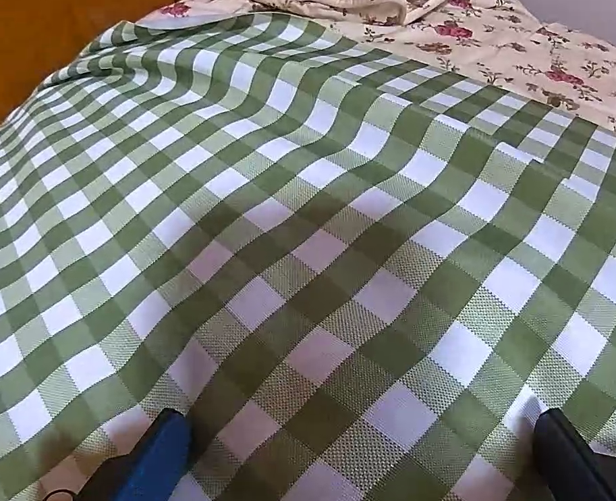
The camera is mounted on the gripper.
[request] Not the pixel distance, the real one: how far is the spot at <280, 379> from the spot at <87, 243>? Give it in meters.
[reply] 0.108 m
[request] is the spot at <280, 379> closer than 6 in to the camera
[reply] yes
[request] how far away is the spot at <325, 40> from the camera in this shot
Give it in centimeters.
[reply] 28.0 cm
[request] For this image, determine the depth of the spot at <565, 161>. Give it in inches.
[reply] 6.4 in
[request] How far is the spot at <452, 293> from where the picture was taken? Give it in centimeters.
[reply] 11.8 cm
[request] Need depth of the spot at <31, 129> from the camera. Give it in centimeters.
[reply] 23.1 cm
